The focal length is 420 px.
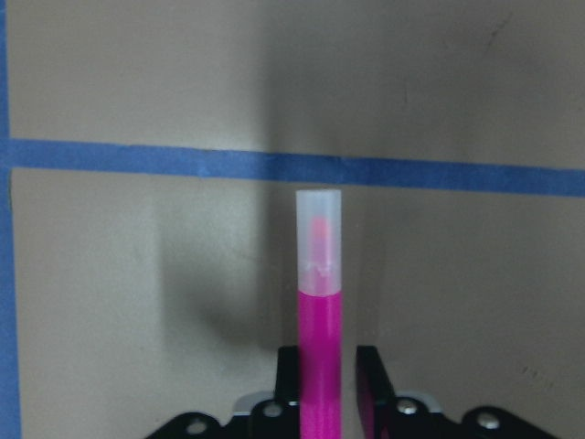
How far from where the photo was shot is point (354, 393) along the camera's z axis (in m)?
0.16

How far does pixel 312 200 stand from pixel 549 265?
0.10 m

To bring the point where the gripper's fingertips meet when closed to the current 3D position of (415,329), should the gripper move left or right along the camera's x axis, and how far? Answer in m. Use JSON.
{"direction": "right", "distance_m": 0.033}

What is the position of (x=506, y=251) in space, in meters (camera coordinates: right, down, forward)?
(0.079, 0.011, 0.158)

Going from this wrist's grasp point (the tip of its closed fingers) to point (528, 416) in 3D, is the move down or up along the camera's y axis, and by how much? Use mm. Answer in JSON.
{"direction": "down", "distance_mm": 20}

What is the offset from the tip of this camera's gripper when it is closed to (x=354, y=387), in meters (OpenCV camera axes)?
(0.010, 0.007, 0.004)

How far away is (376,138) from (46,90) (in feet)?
0.38

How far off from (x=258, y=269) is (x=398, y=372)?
6.7cm

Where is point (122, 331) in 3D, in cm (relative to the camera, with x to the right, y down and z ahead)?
(-6.4, 4.1, 15.8)

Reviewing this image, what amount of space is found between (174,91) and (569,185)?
0.480ft

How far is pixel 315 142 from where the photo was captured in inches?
5.92

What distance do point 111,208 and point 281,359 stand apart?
81 mm

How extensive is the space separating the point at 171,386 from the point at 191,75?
0.12 metres

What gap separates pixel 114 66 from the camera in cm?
14.5

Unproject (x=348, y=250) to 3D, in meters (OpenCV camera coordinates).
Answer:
(0.020, 0.011, 0.156)

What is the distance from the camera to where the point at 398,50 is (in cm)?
14.7

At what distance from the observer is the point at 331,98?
14.9cm

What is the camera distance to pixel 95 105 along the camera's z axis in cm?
14.7

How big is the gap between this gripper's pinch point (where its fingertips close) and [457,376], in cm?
5.1

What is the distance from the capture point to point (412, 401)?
11.4 cm

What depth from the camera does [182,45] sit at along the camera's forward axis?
145mm

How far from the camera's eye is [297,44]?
14.6cm
